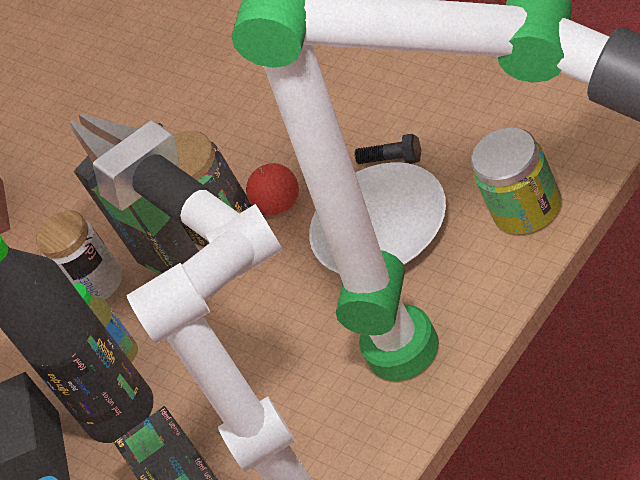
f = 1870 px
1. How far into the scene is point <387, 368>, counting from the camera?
6.5 feet.
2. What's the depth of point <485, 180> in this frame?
6.6 feet.
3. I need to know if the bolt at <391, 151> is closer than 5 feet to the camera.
No.
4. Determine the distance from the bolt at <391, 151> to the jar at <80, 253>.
1.3 feet.
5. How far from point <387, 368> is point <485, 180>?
0.8 feet.
